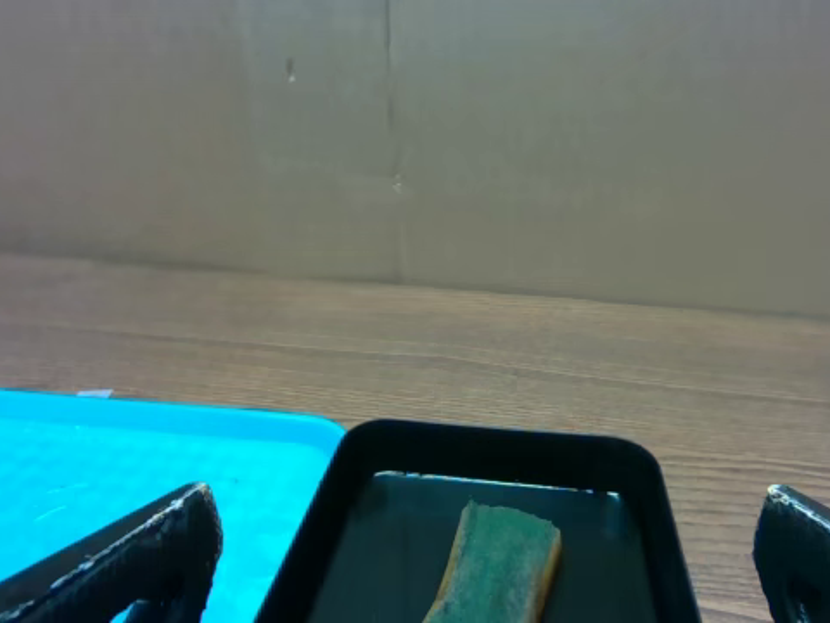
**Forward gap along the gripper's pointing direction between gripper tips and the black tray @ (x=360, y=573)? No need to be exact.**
137 mm

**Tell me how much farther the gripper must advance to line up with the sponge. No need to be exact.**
135 mm

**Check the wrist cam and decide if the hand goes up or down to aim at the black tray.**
down

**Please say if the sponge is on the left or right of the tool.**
right

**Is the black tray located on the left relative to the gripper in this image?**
yes

